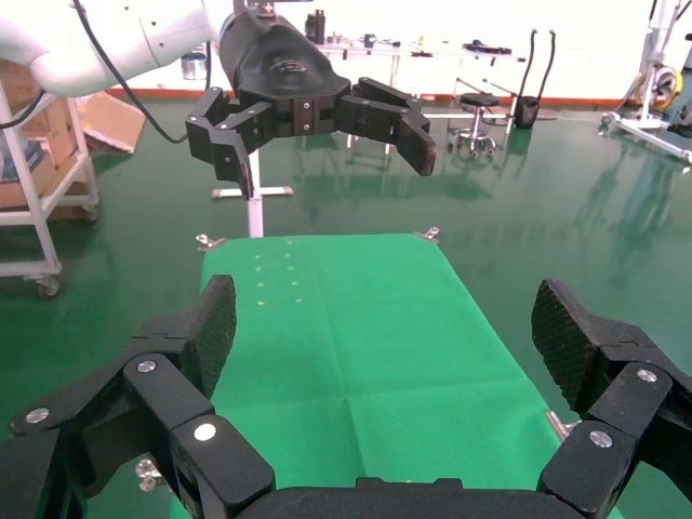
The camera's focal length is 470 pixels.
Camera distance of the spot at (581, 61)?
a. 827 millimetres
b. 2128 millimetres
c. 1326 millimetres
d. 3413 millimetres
d
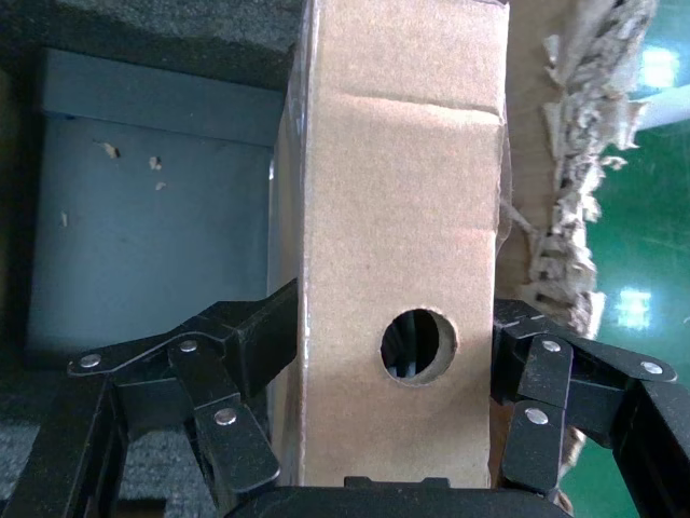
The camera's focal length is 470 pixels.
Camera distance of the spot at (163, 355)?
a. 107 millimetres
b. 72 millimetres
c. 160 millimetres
a
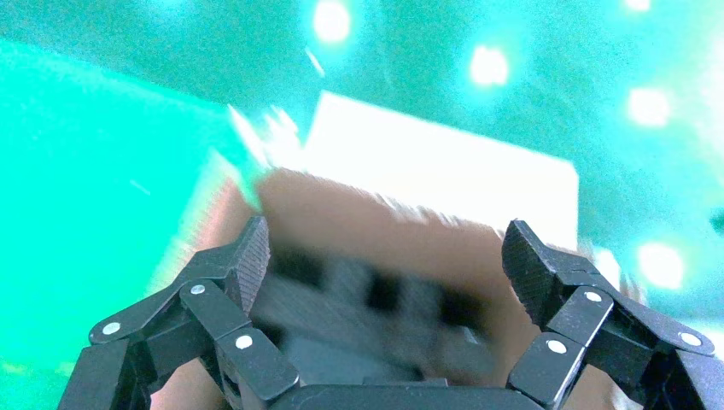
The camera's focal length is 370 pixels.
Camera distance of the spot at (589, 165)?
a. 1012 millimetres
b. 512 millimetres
b
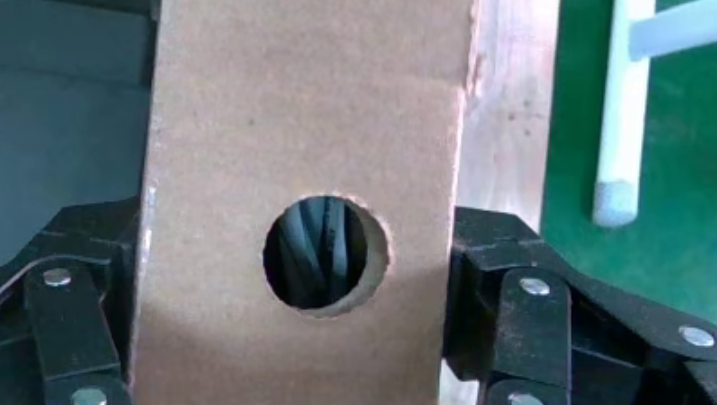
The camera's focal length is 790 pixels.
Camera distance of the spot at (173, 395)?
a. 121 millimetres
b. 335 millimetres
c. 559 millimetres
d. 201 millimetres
a
